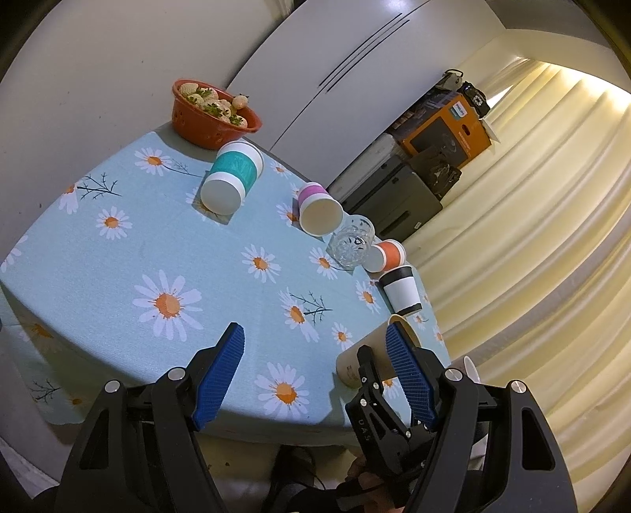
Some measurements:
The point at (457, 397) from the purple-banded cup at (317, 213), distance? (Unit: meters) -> about 0.366 meters
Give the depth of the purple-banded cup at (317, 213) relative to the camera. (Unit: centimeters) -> about 40.1 centimeters
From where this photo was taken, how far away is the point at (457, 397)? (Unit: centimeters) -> about 5.9 centimeters
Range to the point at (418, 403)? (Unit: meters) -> about 0.073 meters
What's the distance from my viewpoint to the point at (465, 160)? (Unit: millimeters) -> about 1293 millimeters
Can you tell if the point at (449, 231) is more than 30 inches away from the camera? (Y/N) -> Y
